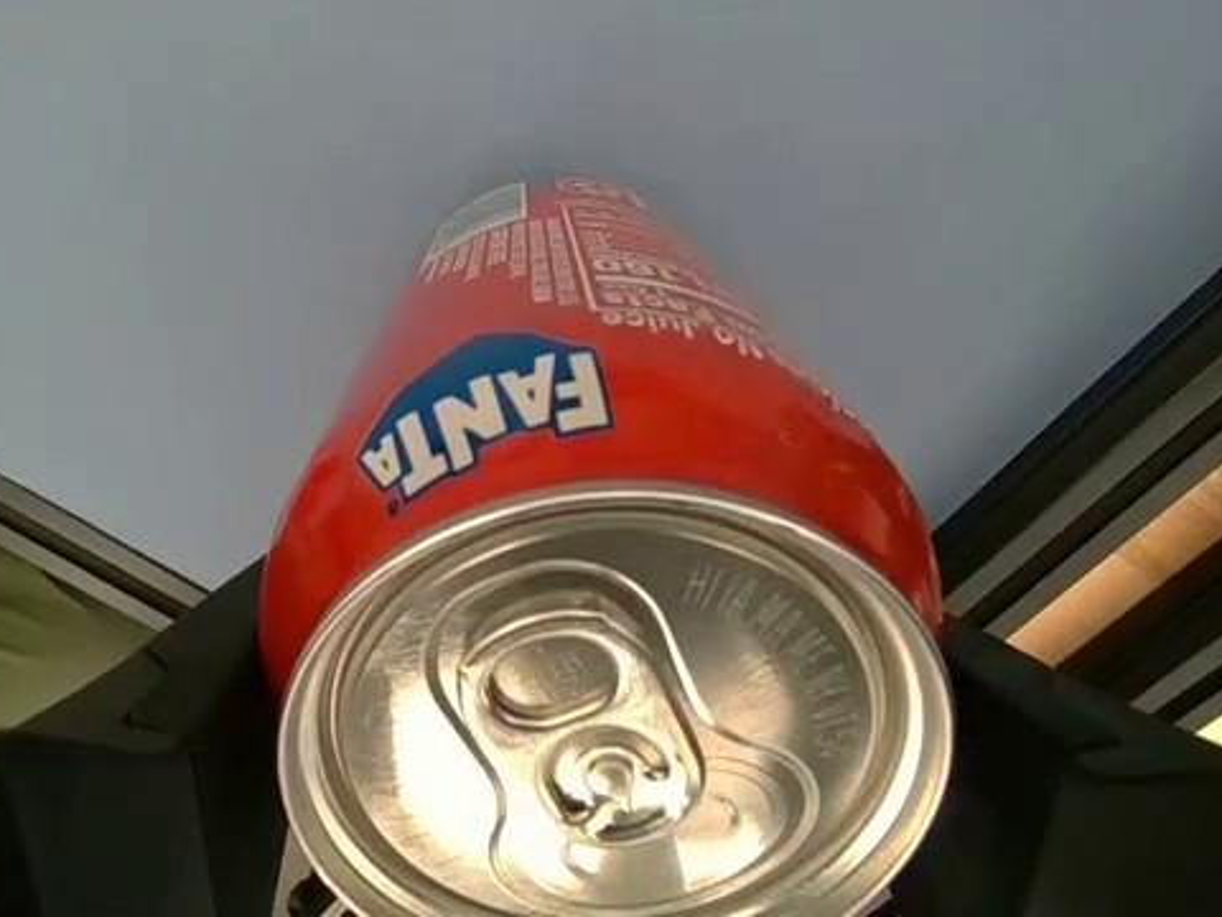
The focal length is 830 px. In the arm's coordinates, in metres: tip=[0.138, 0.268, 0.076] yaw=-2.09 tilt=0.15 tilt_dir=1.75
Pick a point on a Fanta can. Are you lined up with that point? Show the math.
Fanta can: pixel (602, 612)
Where the gripper would land: (578, 601)
Offset right in the picture ≈ 0.002 m
Offset up in the picture ≈ 0.025 m
Picture right, in the arm's axes = (cos(yaw), sin(yaw)) = (cos(-2.09), sin(-2.09)) = (-0.496, -0.868)
Picture up, in the arm's axes = (-sin(yaw), cos(yaw)) = (0.868, -0.496)
Move = offset right · picture right + offset up · picture up = 0.002 · (-0.496, -0.868) + 0.025 · (0.868, -0.496) = (0.021, -0.014) m
Goal = tip + move = (0.138, 0.268) + (0.021, -0.014) = (0.159, 0.254) m
Distance to move = √(0.021² + (-0.014)²) = 0.025 m
Lined up (within 0.02 m)? 0.025 ≥ 0.02, so no
